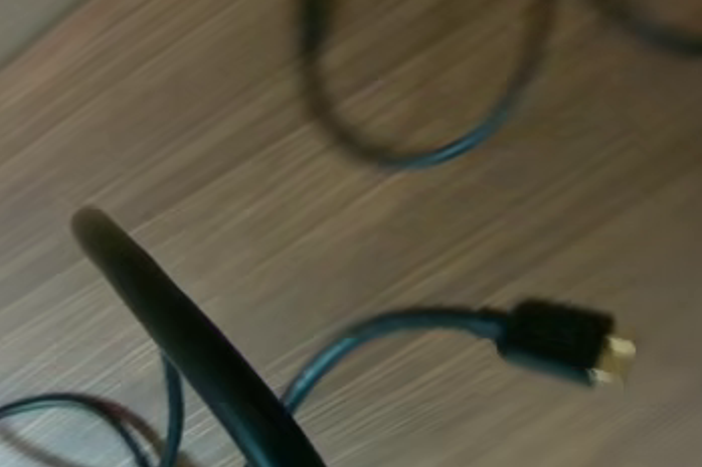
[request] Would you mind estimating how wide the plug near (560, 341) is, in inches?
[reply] 1.2
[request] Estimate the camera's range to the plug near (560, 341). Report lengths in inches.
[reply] 11.8
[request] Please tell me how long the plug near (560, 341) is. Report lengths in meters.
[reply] 0.059
